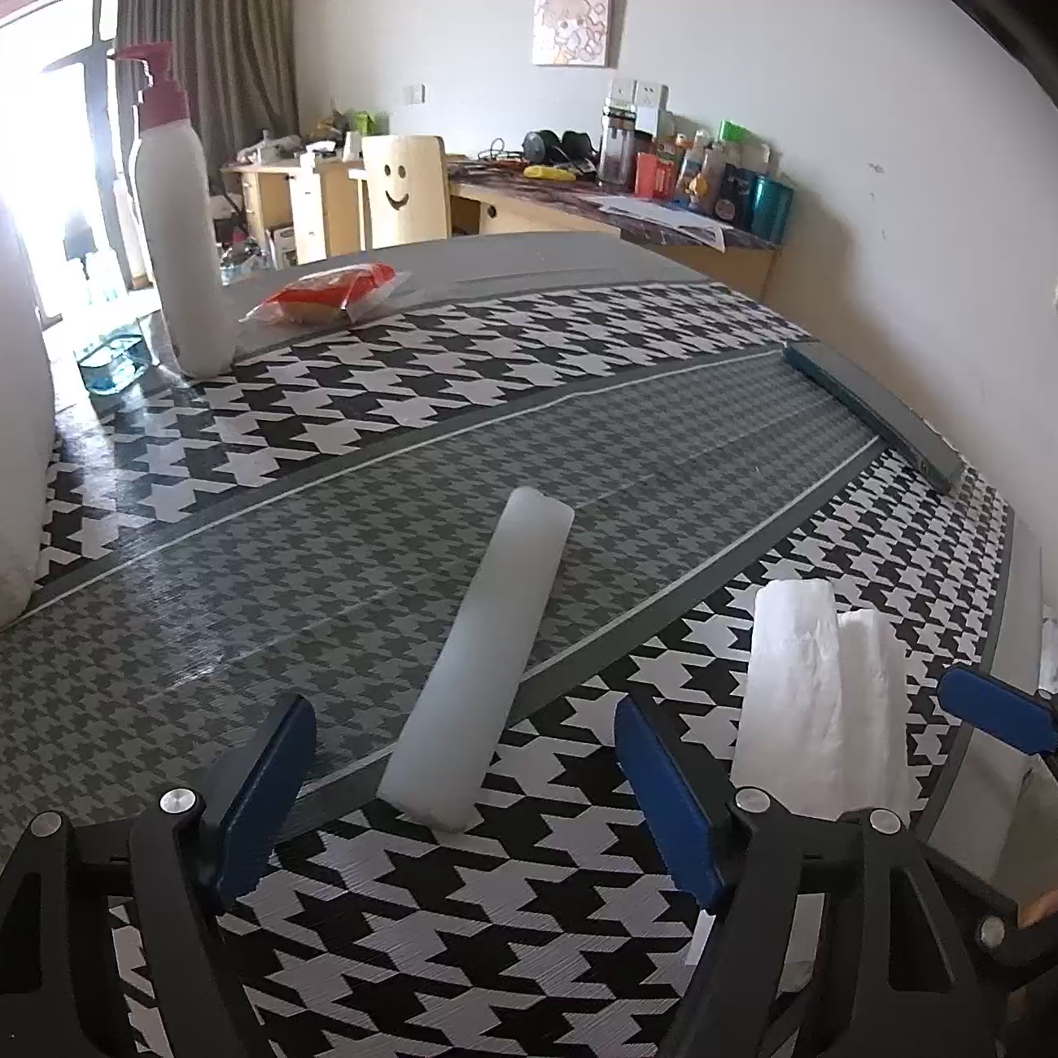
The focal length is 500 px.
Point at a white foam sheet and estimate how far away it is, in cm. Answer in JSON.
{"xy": [443, 751], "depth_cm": 11.1}
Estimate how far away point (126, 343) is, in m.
0.225
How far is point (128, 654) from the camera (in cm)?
13.0
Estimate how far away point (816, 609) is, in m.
0.126
